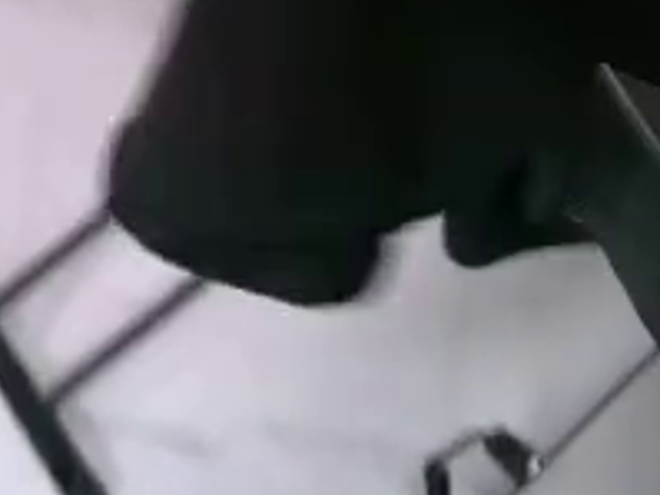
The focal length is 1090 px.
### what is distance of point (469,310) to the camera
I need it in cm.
117 cm

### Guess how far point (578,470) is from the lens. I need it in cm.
84 cm

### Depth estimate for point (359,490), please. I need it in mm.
1110 mm

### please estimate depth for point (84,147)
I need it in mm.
1312 mm

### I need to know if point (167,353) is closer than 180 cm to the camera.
yes

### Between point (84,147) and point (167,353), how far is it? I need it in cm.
29 cm

